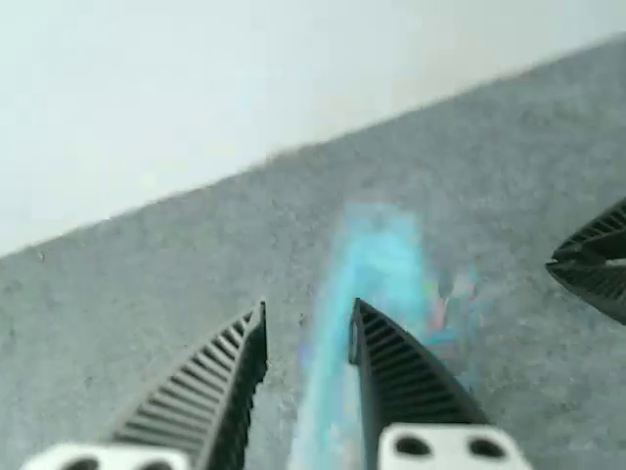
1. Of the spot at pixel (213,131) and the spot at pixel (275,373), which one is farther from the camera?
The spot at pixel (213,131)
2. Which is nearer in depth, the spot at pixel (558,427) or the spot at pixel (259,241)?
The spot at pixel (558,427)
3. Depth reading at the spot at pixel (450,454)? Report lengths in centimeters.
~6.8 cm
